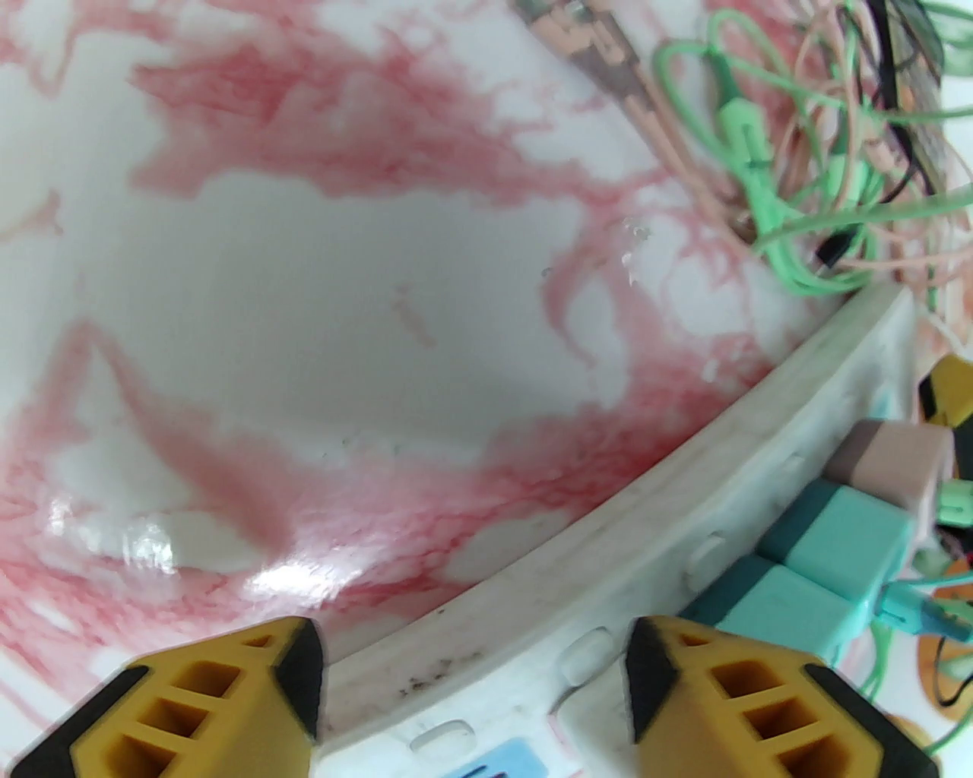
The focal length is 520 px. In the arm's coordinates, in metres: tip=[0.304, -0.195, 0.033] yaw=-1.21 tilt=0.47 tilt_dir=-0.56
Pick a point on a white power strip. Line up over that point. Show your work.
White power strip: pixel (457, 695)
Where the gripper would land: (395, 556)
Offset right in the image ≈ 0.004 m
Offset up in the image ≈ -0.022 m
Image right, in the arm's axes = (cos(yaw), sin(yaw)) = (cos(-1.21), sin(-1.21)) = (0.353, -0.936)
Image up, in the arm's axes = (-sin(yaw), cos(yaw)) = (0.936, 0.353)
Move = offset right × image right + offset up × image up = 0.004 × (0.353, -0.936) + (-0.022) × (0.936, 0.353) = (-0.019, -0.012) m
Target = tip + move = (0.304, -0.195) + (-0.019, -0.012) = (0.285, -0.207) m
Distance to move = √((-0.019)² + (-0.012)²) = 0.022 m
Lined up before moving (within 0.02 m)? 0.022 ≥ 0.02, so no
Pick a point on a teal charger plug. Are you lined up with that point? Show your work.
Teal charger plug: pixel (842, 539)
Where the gripper would land: (395, 556)
Offset right in the image ≈ 0.119 m
Offset up in the image ≈ -0.003 m
Image right, in the arm's axes = (cos(yaw), sin(yaw)) = (cos(-1.21), sin(-1.21)) = (0.353, -0.936)
Image up, in the arm's axes = (-sin(yaw), cos(yaw)) = (0.936, 0.353)
Move = offset right × image right + offset up × image up = 0.119 × (0.353, -0.936) + (-0.003) × (0.936, 0.353) = (0.039, -0.112) m
Target = tip + move = (0.304, -0.195) + (0.039, -0.112) = (0.343, -0.307) m
Distance to move = √(0.039² + (-0.112)²) = 0.119 m
Lined up (within 0.02 m)? 0.119 ≥ 0.02, so no
